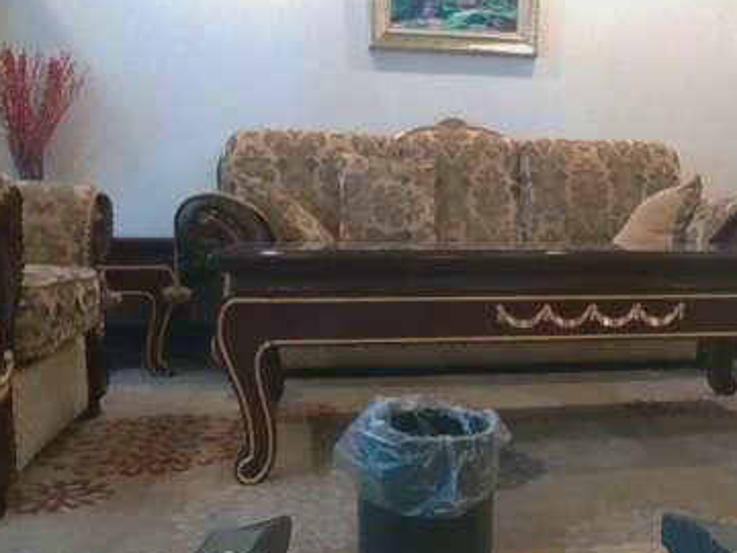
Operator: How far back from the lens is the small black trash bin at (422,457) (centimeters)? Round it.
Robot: 119 cm
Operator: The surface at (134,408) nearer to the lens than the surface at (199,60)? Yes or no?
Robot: yes
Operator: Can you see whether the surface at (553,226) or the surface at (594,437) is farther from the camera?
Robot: the surface at (553,226)
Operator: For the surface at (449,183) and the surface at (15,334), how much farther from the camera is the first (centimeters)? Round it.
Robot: 190 cm
